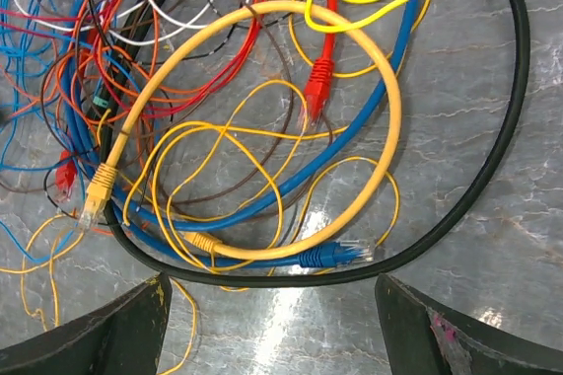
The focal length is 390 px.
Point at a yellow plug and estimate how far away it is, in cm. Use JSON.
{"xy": [99, 188], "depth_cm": 25.3}
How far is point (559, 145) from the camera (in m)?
0.187
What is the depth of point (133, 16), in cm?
27.0
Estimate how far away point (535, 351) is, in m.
0.077
